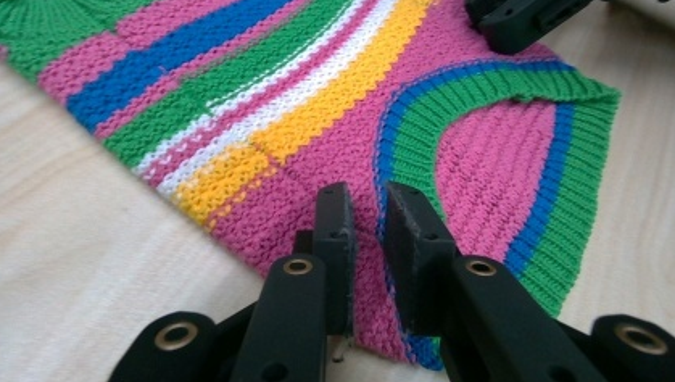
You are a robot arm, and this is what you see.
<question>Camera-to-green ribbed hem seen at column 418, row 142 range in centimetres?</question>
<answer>That's 12.0 centimeters.</answer>
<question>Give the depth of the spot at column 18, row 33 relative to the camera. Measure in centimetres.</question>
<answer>Maybe 12.5 centimeters.</answer>
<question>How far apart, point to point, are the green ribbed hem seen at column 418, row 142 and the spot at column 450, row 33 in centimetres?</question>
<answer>Approximately 7.3 centimeters.</answer>
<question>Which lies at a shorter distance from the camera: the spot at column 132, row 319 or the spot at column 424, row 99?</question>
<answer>The spot at column 132, row 319, it seems.</answer>
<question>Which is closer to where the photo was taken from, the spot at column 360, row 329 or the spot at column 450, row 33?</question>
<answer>The nearer one is the spot at column 360, row 329.</answer>
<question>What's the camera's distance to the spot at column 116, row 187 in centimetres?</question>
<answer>It's roughly 11.2 centimeters from the lens.</answer>
